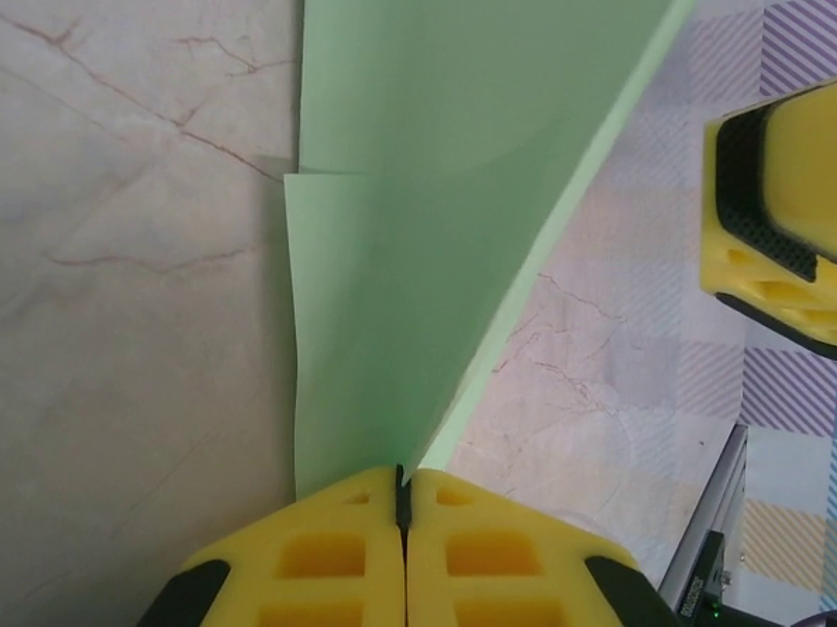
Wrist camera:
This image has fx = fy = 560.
How big a vertical shift, in the gripper's frame, aims the gripper at the paper at (x=436, y=162)? 0.05 m up
